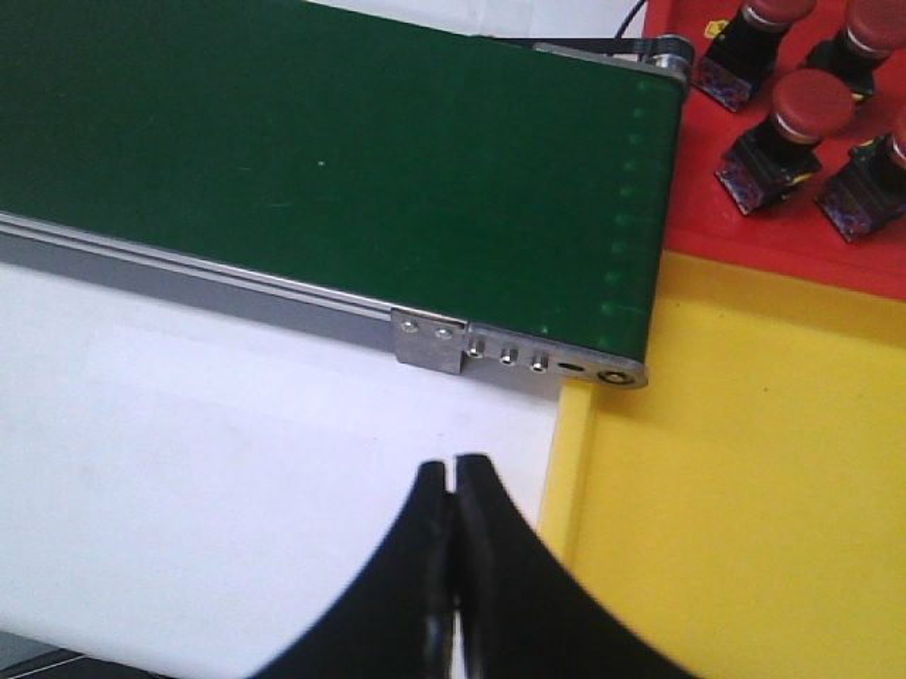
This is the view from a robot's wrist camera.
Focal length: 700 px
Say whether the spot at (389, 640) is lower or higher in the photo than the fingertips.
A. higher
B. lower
B. lower
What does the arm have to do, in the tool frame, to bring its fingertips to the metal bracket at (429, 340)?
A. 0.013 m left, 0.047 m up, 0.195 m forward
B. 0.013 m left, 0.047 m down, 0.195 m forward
B. 0.013 m left, 0.047 m down, 0.195 m forward
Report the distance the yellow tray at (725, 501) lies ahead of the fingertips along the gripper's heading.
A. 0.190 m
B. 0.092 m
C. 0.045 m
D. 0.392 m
A. 0.190 m
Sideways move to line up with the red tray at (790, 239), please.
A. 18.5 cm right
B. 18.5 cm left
A. 18.5 cm right
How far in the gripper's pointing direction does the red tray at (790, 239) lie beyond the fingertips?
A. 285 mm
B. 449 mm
A. 285 mm
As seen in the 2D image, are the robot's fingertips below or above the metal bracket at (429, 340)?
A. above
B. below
B. below
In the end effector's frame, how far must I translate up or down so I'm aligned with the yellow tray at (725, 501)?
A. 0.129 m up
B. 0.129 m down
B. 0.129 m down
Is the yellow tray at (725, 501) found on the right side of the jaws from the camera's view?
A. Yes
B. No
A. Yes
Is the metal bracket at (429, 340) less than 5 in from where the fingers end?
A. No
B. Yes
A. No
